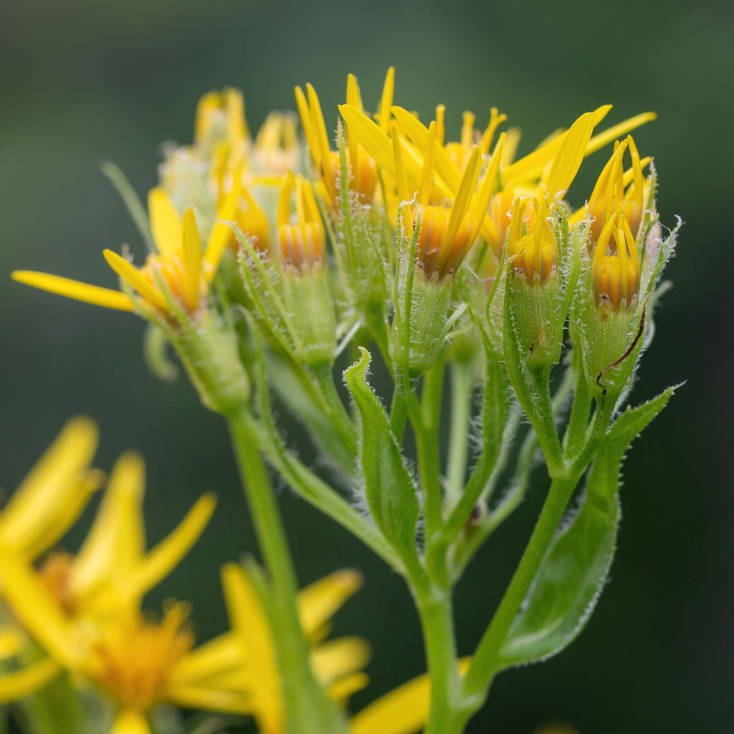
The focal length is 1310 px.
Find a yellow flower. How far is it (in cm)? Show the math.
Location: (515, 175)
Endpoints: (365, 149), (654, 118)
Size in the image = sqrt((654 - 365)^2 + (149 - 118)^2) = 291 px
Real size ≈ 1.6 cm
Depth = focal length * real size / size in the image = 1310 * 1.6 / 291 = 7.2 cm
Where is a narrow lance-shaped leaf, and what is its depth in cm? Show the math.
Location: (577, 553)
Endpoints: (528, 661), (669, 387)
Size in the image = sqrt((669 - 528)^2 + (661 - 387)^2) = 308 px
Real size ≈ 1.8 cm
Depth = focal length * real size / size in the image = 1310 * 1.8 / 308 = 7.7 cm
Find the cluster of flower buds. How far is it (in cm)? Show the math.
Location: (378, 262)
Endpoints: (21, 275), (638, 244)
Size in the image = sqrt((638 - 21)^2 + (275 - 244)^2) = 618 px
Real size ≈ 3.6 cm
Depth = focal length * real size / size in the image = 1310 * 3.6 / 618 = 7.6 cm
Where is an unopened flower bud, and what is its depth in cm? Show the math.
Location: (305, 273)
Endpoints: (289, 171), (317, 363)
Size in the image = sqrt((317 - 289)^2 + (363 - 171)^2) = 194 px
Real size ≈ 1.2 cm
Depth = focal length * real size / size in the image = 1310 * 1.2 / 194 = 8.1 cm
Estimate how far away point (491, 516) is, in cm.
8.3
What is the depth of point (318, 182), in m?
0.080
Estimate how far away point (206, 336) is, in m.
0.083
